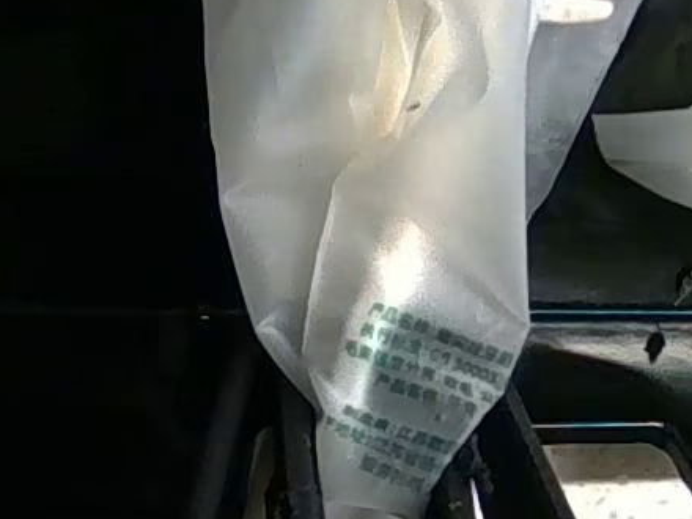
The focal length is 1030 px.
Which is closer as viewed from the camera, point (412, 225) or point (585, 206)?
point (412, 225)

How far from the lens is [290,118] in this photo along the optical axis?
0.11 meters

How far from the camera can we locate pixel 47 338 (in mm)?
157

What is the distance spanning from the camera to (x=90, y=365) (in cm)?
15.4

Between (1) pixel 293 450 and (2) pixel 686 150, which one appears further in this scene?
(2) pixel 686 150

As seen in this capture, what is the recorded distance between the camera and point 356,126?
0.355 ft

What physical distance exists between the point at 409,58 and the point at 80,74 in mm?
58

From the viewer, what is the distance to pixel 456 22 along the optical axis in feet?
0.34

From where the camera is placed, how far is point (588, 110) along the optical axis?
0.515 feet

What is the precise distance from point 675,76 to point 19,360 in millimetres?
105

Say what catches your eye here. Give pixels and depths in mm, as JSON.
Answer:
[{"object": "wrapped sachet", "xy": [373, 178], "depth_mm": 104}]

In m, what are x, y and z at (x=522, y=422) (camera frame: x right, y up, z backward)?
(0.019, -0.017, -0.109)

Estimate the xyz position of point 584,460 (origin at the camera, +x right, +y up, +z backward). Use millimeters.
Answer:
(49, -42, -212)

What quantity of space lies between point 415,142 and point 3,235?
0.08m

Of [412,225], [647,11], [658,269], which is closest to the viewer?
[412,225]

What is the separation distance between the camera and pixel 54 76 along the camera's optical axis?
0.14 m

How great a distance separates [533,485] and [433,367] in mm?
15

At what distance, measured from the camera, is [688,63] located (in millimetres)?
156
